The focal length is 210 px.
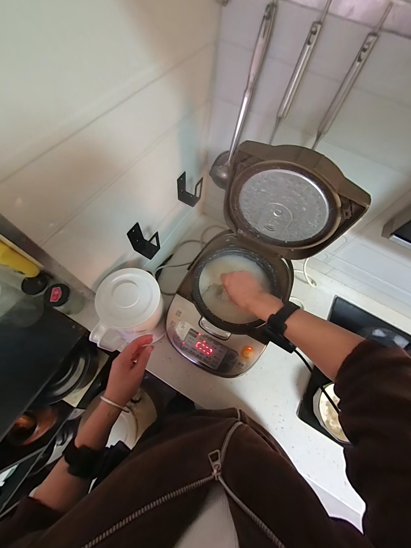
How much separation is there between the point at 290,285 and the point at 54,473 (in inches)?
23.30

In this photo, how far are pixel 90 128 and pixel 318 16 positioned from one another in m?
0.393

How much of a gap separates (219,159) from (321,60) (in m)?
0.287

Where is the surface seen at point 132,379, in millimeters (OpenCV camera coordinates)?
(-141, 204, 401)

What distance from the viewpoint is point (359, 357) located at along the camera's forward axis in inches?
10.65

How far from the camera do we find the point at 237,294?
0.440 m

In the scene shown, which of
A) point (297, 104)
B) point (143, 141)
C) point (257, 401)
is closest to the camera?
point (143, 141)

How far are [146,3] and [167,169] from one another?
0.780 feet

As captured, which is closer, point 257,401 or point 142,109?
point 142,109

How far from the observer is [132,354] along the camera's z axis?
0.422 metres

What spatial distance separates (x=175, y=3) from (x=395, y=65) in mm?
346

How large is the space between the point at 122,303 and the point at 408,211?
0.644m

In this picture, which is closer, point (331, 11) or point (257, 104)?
point (331, 11)

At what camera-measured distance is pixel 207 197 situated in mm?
794

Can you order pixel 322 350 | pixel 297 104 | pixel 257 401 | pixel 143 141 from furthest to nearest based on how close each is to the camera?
pixel 257 401 → pixel 297 104 → pixel 143 141 → pixel 322 350

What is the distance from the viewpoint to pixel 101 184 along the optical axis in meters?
0.339

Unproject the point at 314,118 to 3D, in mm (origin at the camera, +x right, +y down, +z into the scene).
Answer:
(221, -315, 422)

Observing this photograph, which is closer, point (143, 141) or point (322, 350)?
point (322, 350)

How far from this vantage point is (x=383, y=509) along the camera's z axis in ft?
0.580

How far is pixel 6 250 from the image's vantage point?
0.481m

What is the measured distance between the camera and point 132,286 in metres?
0.449

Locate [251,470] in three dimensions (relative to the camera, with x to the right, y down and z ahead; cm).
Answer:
(5.0, 21.3, 22.6)

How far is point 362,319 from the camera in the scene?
0.709m
